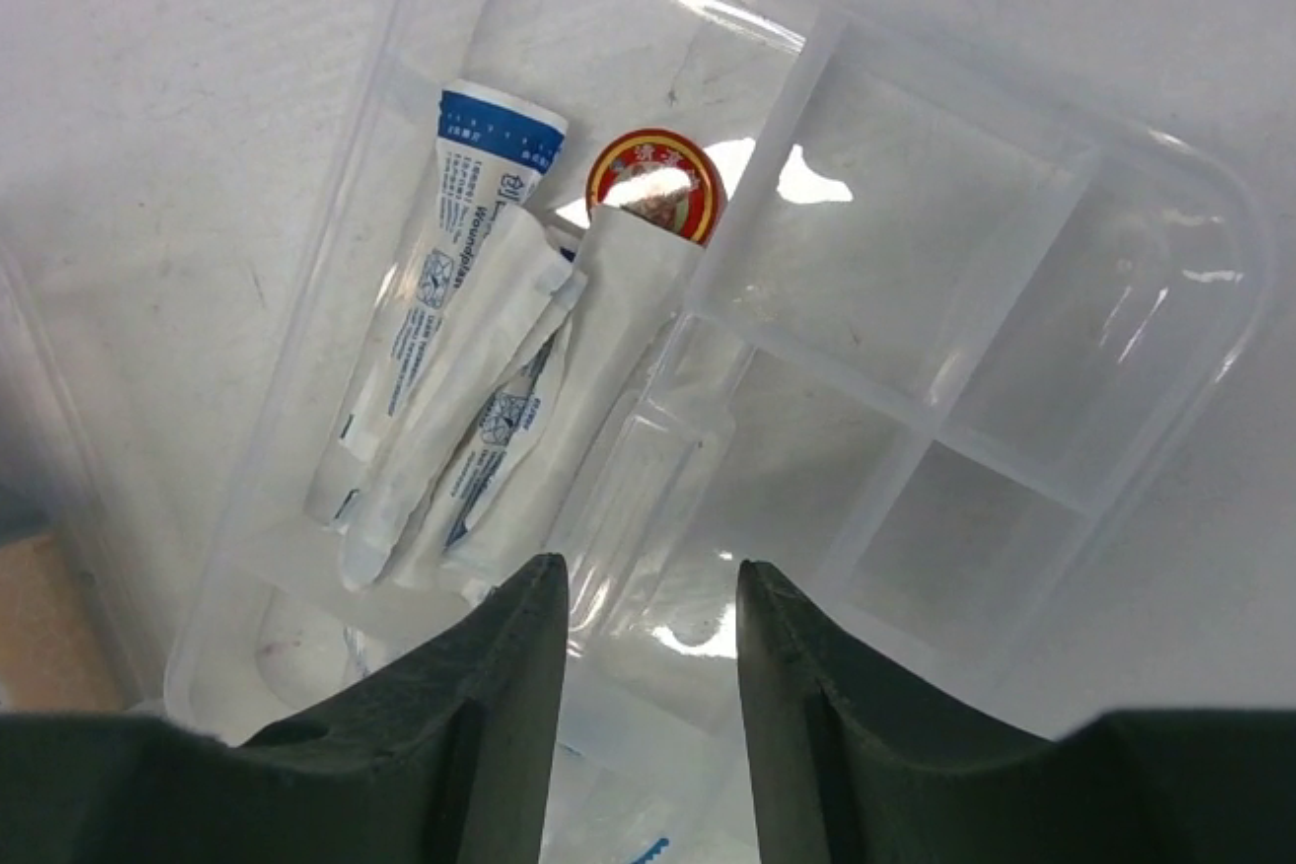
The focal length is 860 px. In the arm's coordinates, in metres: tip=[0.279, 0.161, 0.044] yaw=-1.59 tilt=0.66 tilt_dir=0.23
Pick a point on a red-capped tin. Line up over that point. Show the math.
Red-capped tin: at (651, 178)
Going straight down, the gripper lands at: (686, 513)
Error right in the image ≈ -0.005 m
Error up in the image ≈ 0.069 m
Image right, in the arm's axes = (cos(yaw), sin(yaw)) = (cos(-1.59), sin(-1.59)) = (-0.019, -1.000)
Image up, in the arm's axes = (-sin(yaw), cos(yaw)) = (1.000, -0.019)
Move = error right × image right + error up × image up = -0.005 × (-0.019, -1.000) + 0.069 × (1.000, -0.019) = (0.069, 0.004) m
Goal = tip + move = (0.279, 0.161) + (0.069, 0.004) = (0.348, 0.165) m
Length of the move = √(0.069² + 0.004²) = 0.069 m
Lined up to begin with (within 0.02 m)? 0.069 ≥ 0.02, so no
